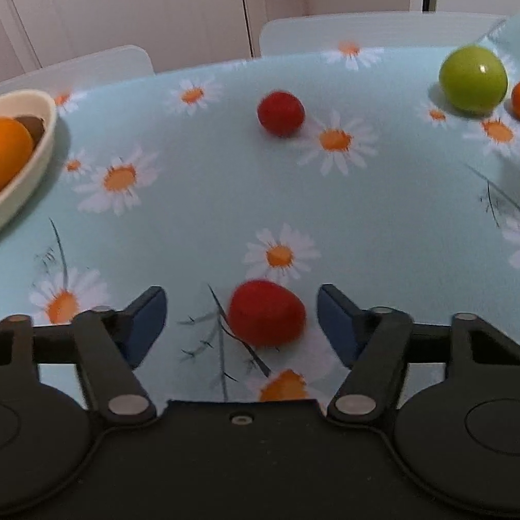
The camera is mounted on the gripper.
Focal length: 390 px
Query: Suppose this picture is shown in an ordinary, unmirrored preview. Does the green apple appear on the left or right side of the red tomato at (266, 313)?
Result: Right
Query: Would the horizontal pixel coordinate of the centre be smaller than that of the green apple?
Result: Yes
